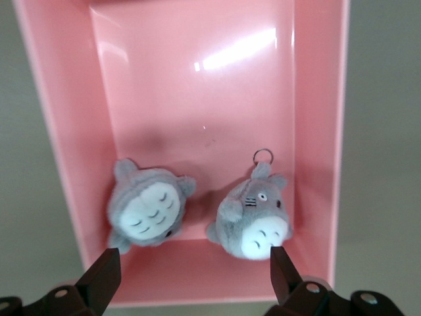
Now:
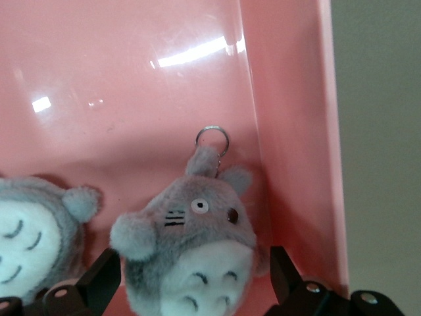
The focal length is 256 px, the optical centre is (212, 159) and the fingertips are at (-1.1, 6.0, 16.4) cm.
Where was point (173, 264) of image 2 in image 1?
[250, 225]
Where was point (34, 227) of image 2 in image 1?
[170, 197]
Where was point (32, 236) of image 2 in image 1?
[170, 201]
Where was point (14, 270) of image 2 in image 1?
[162, 218]
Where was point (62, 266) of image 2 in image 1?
[179, 220]
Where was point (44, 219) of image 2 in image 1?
[174, 193]
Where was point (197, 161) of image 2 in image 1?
[259, 171]
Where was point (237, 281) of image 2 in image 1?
[278, 236]
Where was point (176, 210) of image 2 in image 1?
[251, 198]
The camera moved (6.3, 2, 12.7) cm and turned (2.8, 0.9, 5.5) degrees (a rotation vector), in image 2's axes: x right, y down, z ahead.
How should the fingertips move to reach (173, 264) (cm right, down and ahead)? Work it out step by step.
Match in image 1: (250, 225)
Lens distortion: small
Without the rotation = (250, 225) rotated by (-2.8, -0.9, -5.5) degrees = (253, 235)
Shift in x = 253 − 173 = 80 px
Pixels from centre = 253 − 212 = 41 px
Depth = (focal length × move right − pixels from centre × move ahead) ÷ shift = (256 × 6.3 − 41 × 12.7) ÷ 80 = (1612.8 − 520.7) ÷ 80 = 1092.1 ÷ 80 = 13.7 cm
Right of the camera = (x − centre x) × depth ÷ focal length = (173 − 212) × 13.7 ÷ 256 = -2.1 cm
Down from the camera = (y − centre y) × depth ÷ focal length = (264 − 159) × 13.7 ÷ 256 = 5.6 cm
From the fingertips = (right, down, depth) − fingertips = (-2.1, 5.6, 13.7) − (-1.1, 6.0, 16.4) = (-1.0, -0.4, -2.7) cm
Between the fingers? maybe
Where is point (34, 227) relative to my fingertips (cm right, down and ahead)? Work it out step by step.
Match in image 1: (170, 197)
Lens distortion: small
Without the rotation = (170, 197) rotated by (-2.8, -0.9, -5.5) degrees = (170, 214)
Shift in x = 170 − 34 = 136 px
Pixels from centre = 170 − 212 = -42 px
Depth = (focal length × move right − pixels from centre × move ahead) ÷ shift = (256 × 6.3 − (-42) × 12.7) ÷ 136 = (1612.8 − (-533.4)) ÷ 136 = 2146.2 ÷ 136 = 15.8 cm
Right of the camera ≈ -11.2 cm
Down from the camera ≈ 4.3 cm
From the fingertips = (right, down, depth) − fingertips = (-11.2, 4.3, 15.8) − (-1.1, 6.0, 16.4) = (-10.1, -1.7, -0.6) cm
Between the fingers? no
